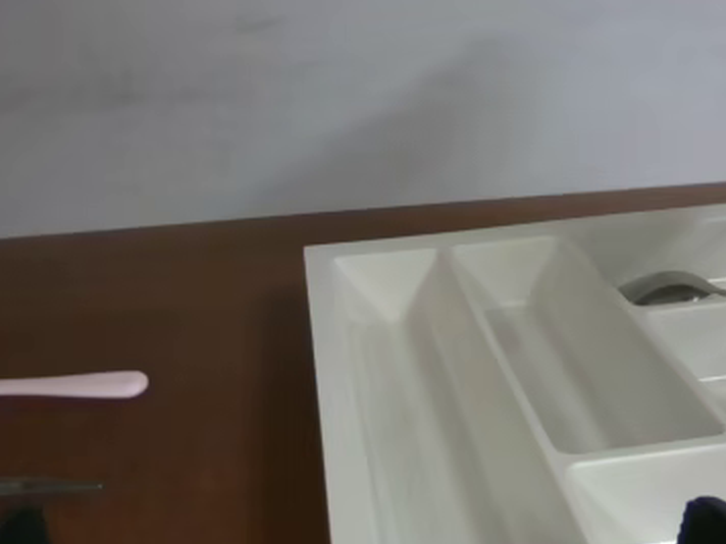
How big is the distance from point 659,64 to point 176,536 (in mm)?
534

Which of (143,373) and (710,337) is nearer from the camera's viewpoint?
(710,337)

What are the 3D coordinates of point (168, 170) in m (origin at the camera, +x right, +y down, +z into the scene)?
(-0.171, -0.089, 0.587)

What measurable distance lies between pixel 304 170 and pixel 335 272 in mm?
195

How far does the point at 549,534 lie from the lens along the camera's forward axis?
262 mm

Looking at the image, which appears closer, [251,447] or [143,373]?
[251,447]

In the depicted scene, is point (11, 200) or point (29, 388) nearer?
point (29, 388)

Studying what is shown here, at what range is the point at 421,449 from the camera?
34.5 cm

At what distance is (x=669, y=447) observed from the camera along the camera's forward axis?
10.45 inches

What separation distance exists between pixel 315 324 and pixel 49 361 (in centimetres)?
19.4

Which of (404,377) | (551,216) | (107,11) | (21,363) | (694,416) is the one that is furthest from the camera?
(551,216)

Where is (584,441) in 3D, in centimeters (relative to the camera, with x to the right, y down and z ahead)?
(11.7, 8.9, 34.4)

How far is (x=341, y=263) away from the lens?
433mm

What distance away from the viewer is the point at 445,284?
0.43 meters

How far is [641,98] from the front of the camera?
0.59 metres

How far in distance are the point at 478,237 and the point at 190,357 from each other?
0.20 m

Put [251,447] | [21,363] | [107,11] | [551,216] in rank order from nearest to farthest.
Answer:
[251,447] < [21,363] < [107,11] < [551,216]

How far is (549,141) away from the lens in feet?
1.97

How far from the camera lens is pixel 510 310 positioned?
1.491ft

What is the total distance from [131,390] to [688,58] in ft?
1.72

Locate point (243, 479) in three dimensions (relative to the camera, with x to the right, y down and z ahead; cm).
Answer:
(-6.0, 10.5, 33.0)

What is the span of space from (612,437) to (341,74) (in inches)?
14.39

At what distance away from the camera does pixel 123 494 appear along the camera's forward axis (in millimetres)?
325
